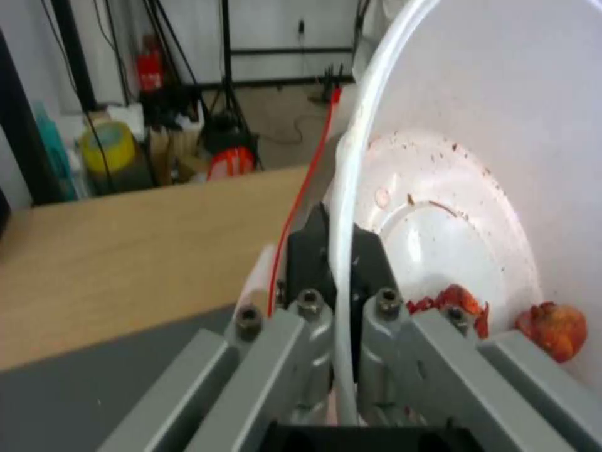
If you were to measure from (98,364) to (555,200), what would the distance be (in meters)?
0.485

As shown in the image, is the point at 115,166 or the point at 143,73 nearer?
the point at 115,166

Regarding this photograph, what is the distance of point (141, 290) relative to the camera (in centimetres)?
44.9

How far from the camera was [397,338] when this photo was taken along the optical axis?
92 mm

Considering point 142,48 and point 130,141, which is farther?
point 142,48

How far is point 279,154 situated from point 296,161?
133 mm

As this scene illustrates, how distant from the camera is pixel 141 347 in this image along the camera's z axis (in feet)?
1.304

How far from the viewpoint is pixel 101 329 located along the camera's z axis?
1.331 feet

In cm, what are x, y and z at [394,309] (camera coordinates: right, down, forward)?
(3.0, 2.0, 9.7)

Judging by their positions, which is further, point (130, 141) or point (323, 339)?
point (130, 141)

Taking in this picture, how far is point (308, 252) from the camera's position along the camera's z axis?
11.9cm

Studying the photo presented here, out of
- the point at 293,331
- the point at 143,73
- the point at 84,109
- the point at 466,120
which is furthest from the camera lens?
the point at 143,73

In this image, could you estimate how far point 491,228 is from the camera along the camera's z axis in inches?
8.51

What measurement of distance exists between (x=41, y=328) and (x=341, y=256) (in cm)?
47.1

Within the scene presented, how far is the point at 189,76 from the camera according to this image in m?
2.575

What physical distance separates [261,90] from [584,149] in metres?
2.862

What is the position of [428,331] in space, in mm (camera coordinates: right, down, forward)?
(34, 21, 81)

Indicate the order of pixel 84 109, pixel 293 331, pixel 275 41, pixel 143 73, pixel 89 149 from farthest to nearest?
1. pixel 275 41
2. pixel 143 73
3. pixel 84 109
4. pixel 89 149
5. pixel 293 331

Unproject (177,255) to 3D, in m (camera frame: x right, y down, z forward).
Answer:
(-0.205, 0.035, 0.499)

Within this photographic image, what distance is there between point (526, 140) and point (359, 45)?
180.4 centimetres

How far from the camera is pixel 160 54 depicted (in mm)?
2256

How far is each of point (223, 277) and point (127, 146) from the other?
53.5 cm

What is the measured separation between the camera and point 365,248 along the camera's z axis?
0.124 metres
